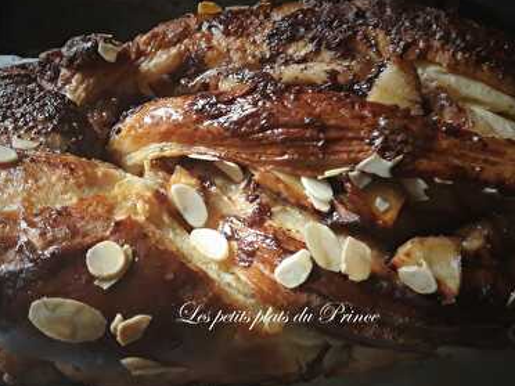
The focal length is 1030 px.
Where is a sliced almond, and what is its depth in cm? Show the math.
Pixel: (67, 320)
Opposite edges: (28, 311), (105, 328)
Apparent size = √((105 - 28)² + (328 - 311)²) = 79 px
True size ≈ 2.1 cm
Distance from the camera = focal length × true size / apparent size = 1030 × 2.1 / 79 = 27.4 cm
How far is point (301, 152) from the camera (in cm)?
27.9
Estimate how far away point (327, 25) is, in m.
0.314
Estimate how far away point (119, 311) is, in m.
0.274
